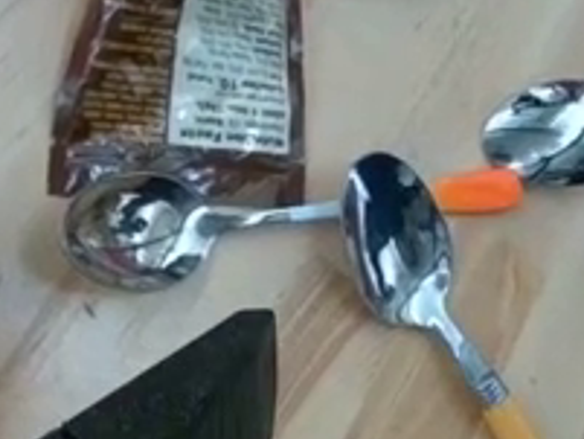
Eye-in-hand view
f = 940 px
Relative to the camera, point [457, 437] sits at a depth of 321 millimeters.
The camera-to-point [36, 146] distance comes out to 277 millimeters.
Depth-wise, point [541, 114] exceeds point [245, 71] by 49 millimeters.
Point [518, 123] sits 347 millimeters from the camera.
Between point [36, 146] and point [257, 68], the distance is 72 millimeters.
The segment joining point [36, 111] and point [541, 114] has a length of 182 millimeters.
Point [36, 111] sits 279 millimeters from the camera.
